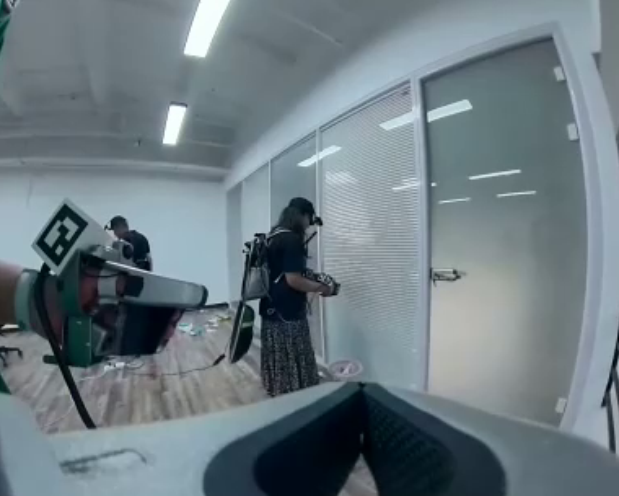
**Question:** Answer this for the image: pixel x=222, y=217 closer to the camera than pixel x=582, y=297? Answer yes or no.
**Answer:** No

**Question:** Is pixel x=411, y=276 or is pixel x=572, y=144 the farther one from the camera? Tell me briefly.
**Answer:** pixel x=411, y=276

**Question:** Which is closest to the camera between pixel x=523, y=317 and pixel x=250, y=221? Tell me briefly.
**Answer:** It looks like pixel x=523, y=317 is nearer.

